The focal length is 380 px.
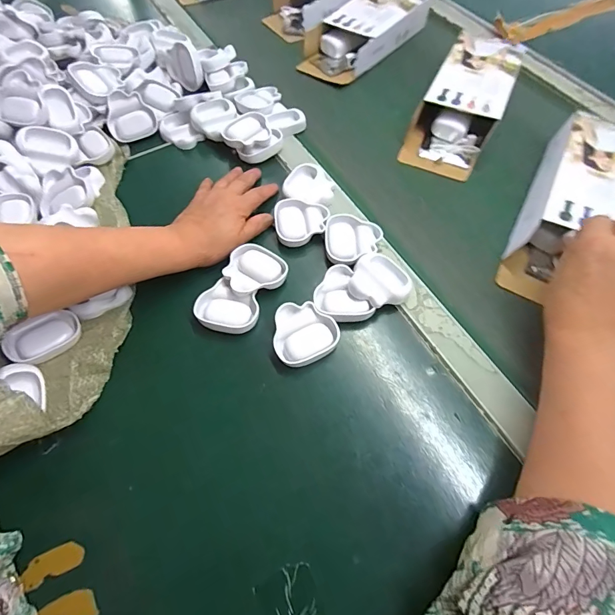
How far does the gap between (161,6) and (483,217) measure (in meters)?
0.712

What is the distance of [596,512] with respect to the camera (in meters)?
0.242

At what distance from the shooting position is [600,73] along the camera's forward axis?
22.84 inches

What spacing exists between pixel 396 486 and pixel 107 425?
10.21 inches

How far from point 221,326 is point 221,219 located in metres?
0.117

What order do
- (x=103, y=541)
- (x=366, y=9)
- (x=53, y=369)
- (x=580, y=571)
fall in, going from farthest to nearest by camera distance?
1. (x=366, y=9)
2. (x=53, y=369)
3. (x=103, y=541)
4. (x=580, y=571)

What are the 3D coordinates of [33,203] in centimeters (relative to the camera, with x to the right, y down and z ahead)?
(-29.6, -11.2, 40.2)

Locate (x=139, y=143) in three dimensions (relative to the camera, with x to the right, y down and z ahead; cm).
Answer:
(-23.1, -22.5, 51.2)

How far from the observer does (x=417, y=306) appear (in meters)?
0.397

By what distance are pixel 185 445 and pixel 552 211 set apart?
0.427 m

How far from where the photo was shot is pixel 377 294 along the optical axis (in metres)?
0.381

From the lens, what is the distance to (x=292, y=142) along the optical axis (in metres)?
0.515

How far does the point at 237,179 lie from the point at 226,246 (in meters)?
0.099

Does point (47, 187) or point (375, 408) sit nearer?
point (375, 408)

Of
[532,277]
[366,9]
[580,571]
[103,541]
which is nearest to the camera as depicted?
[580,571]

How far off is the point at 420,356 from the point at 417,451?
8.9cm

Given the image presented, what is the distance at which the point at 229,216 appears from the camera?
410 mm

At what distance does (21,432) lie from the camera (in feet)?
1.015

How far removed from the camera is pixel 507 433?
0.339 m

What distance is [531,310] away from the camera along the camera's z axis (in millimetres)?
400

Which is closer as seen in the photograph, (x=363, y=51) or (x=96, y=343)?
(x=96, y=343)

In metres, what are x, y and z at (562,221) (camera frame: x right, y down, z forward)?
(0.259, -0.088, 0.389)

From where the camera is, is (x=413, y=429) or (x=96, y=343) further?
(x=96, y=343)
